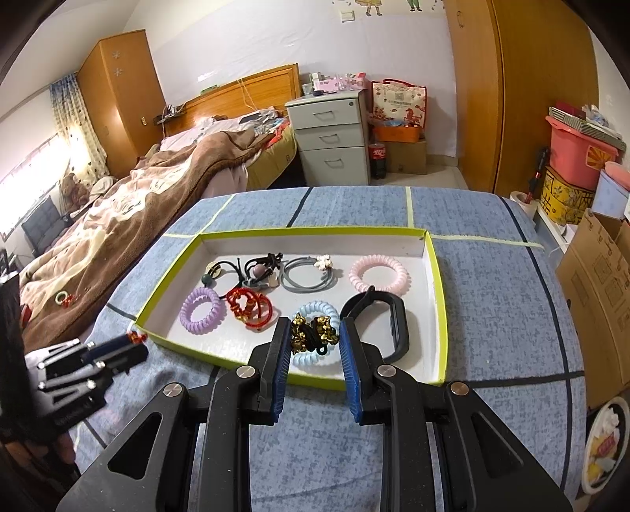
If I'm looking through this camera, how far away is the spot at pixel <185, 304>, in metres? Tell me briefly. Looks like 0.24 m.
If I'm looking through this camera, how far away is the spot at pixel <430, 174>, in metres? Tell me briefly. Looks like 1.39 m.
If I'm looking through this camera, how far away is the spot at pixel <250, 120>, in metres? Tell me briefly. Looks like 1.36 m.
